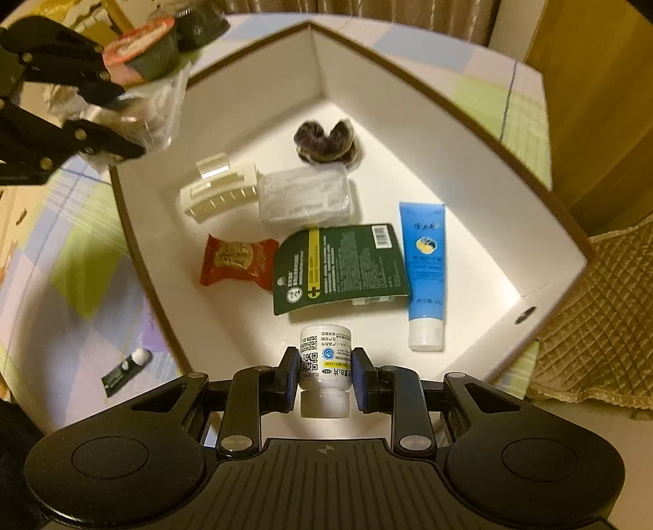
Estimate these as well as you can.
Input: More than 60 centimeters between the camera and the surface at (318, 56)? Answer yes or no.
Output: No
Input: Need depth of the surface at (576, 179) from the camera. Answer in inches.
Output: 20.5 inches
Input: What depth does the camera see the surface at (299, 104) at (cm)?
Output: 33.3 centimeters
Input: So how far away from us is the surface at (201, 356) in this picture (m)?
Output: 0.180 meters
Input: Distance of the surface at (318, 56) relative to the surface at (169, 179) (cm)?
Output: 21.9 centimeters
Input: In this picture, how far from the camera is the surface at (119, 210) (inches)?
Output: 7.5 inches
